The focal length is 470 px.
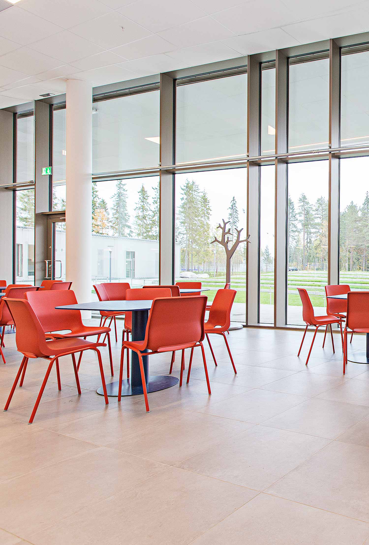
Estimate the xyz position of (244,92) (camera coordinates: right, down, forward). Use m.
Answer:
(1.16, -3.48, 9.00)

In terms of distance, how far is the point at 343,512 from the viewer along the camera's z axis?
85.3 inches

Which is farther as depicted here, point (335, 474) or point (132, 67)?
point (132, 67)

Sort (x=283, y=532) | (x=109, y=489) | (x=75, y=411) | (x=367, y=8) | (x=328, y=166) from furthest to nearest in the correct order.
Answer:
(x=328, y=166) → (x=367, y=8) → (x=75, y=411) → (x=109, y=489) → (x=283, y=532)

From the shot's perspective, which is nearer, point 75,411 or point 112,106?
point 75,411

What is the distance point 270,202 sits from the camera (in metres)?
8.87

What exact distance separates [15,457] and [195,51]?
7.45 m

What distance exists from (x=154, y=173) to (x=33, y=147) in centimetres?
374

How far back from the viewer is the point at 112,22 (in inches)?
279

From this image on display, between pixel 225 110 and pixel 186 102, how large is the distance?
89cm

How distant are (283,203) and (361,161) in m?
1.51

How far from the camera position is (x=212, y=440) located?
308cm

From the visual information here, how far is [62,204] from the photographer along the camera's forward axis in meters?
11.3

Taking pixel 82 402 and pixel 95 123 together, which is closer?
pixel 82 402

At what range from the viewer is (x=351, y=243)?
8203mm

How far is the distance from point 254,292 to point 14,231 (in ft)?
22.7

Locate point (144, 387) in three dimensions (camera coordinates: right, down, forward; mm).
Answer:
(-320, 918, 3701)

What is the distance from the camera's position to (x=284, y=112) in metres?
8.42

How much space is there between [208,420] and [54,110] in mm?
9985

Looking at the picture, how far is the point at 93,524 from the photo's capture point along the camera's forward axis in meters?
2.07

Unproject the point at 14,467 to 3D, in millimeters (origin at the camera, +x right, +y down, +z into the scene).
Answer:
(-979, 1123, 2686)

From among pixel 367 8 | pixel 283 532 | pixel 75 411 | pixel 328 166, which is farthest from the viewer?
pixel 328 166

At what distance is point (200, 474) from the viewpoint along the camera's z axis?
257 cm
